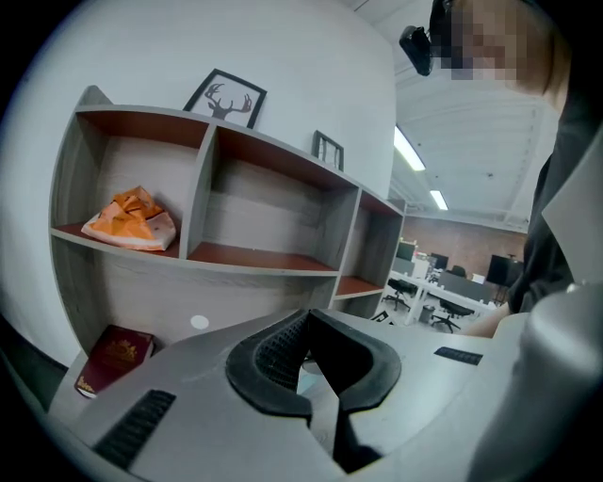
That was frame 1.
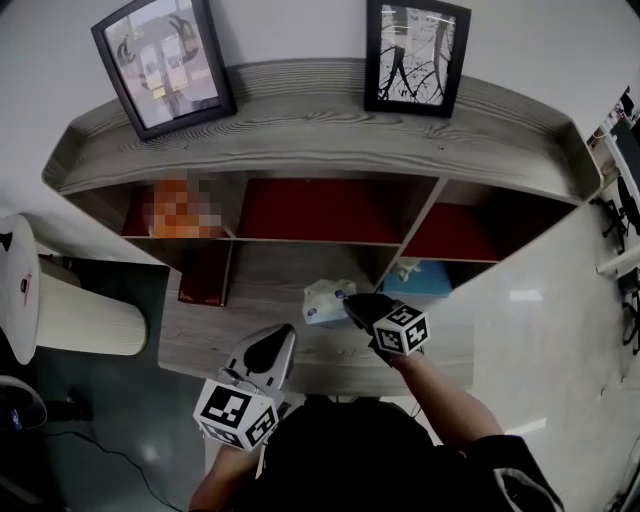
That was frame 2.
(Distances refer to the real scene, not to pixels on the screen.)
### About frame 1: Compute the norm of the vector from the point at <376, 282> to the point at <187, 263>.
About 556 mm.

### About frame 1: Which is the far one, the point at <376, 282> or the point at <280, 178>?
The point at <376, 282>.

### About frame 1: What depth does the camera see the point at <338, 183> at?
About 315 mm.

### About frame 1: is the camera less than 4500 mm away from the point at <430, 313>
Yes.

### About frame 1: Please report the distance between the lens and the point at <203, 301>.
About 309 mm.

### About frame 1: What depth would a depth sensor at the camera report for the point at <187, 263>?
About 175 mm.

